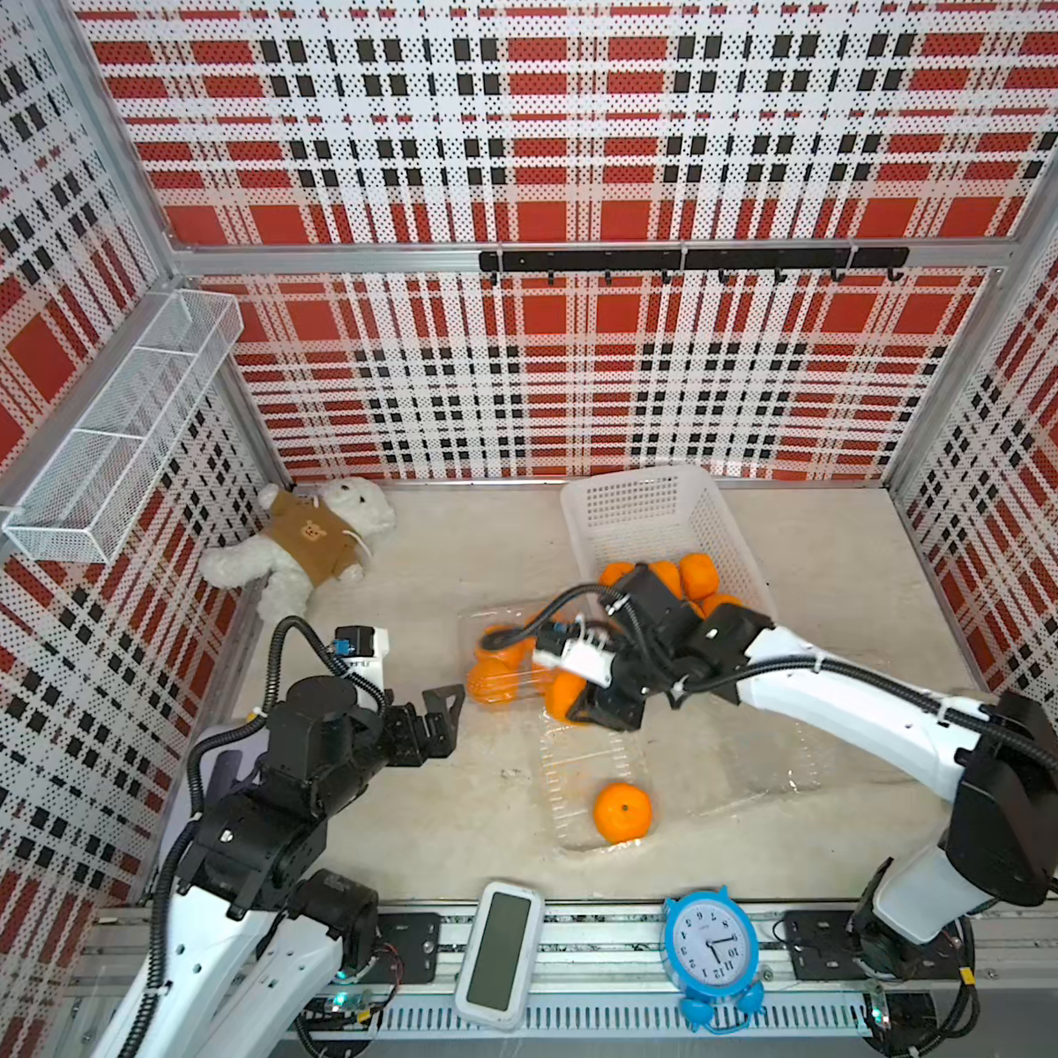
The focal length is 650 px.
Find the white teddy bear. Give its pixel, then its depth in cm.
(305, 540), 105.2 cm
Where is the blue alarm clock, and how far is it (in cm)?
(710, 942), 72.7 cm
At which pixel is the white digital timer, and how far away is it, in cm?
(504, 937), 71.9 cm
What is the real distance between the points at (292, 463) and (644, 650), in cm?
89.4
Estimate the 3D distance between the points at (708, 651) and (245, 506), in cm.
92.7
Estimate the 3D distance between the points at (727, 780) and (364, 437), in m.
0.855
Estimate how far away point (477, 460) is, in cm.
126.4
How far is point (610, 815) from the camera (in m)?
0.803
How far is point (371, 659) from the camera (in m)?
0.638
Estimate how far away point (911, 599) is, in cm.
106.4
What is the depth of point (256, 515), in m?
1.200
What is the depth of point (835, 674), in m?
0.517
